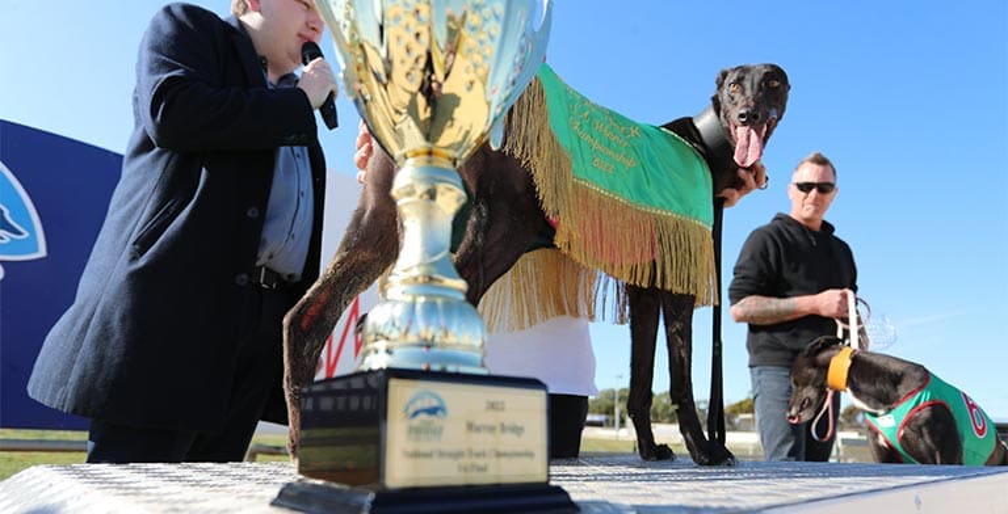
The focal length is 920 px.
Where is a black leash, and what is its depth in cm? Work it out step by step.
Pixel: (715, 350)
Edges: (715, 439), (718, 198)
Apparent size = √((718 − 715)² + (439 − 198)²) = 241 px
Real size ≈ 58.8 cm
Depth = focal length × real size ÷ apparent size = 920 × 58.8 ÷ 241 = 224.5 cm
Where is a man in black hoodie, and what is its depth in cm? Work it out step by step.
Pixel: (792, 304)
Edges: (776, 459), (810, 155)
Apparent size = √((810 − 776)² + (459 − 155)²) = 306 px
Real size ≈ 113.2 cm
Depth = focal length × real size ÷ apparent size = 920 × 113.2 ÷ 306 = 340.3 cm
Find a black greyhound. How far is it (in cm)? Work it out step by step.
Pixel: (528, 226)
Edges: (288, 320), (756, 163)
Apparent size = √((756 − 288)² + (320 − 163)²) = 494 px
Real size ≈ 107.1 cm
Depth = focal length × real size ÷ apparent size = 920 × 107.1 ÷ 494 = 199.5 cm
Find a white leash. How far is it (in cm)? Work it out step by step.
Pixel: (832, 392)
Edges: (819, 441), (853, 291)
Apparent size = √((853 − 819)² + (441 − 291)²) = 154 px
Real size ≈ 54.3 cm
Depth = focal length × real size ÷ apparent size = 920 × 54.3 ÷ 154 = 324.4 cm
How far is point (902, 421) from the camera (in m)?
3.24
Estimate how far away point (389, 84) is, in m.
1.15
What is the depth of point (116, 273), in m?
1.72
